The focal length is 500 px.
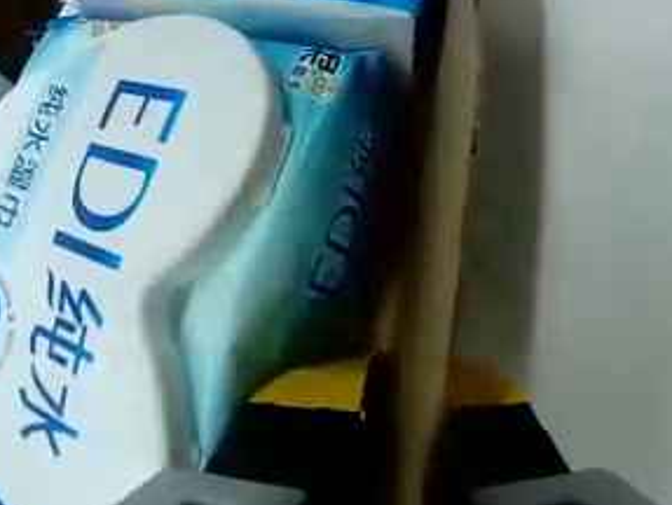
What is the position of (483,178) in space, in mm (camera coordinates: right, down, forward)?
(42, -20, 137)

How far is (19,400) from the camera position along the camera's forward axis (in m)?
0.078

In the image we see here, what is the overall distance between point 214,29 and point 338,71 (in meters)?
0.027

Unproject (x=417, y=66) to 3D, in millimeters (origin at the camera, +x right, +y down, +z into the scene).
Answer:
(19, -42, 106)

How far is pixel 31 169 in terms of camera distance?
0.287 ft

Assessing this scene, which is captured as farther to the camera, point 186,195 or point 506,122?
point 506,122

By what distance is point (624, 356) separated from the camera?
12.2 centimetres

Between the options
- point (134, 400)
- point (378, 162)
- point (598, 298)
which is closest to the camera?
point (134, 400)

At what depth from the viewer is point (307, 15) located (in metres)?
0.097

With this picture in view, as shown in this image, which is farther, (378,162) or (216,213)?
(378,162)

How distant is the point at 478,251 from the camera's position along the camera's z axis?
13.3 centimetres

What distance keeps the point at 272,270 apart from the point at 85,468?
0.169 ft

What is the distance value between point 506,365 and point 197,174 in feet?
0.307

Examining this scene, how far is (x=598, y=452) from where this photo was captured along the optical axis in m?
0.118

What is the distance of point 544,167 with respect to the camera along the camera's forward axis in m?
0.135

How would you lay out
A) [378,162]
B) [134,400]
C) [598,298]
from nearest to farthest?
[134,400] → [378,162] → [598,298]

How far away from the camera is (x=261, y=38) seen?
0.341 ft

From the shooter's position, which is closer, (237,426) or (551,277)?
(237,426)

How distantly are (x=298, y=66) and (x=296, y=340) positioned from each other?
0.055 m

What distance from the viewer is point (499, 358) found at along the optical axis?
0.418ft

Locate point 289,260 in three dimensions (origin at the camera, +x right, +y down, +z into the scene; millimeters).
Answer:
(-8, 2, 90)

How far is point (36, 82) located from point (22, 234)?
0.036 m

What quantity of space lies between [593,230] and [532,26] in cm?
7.2
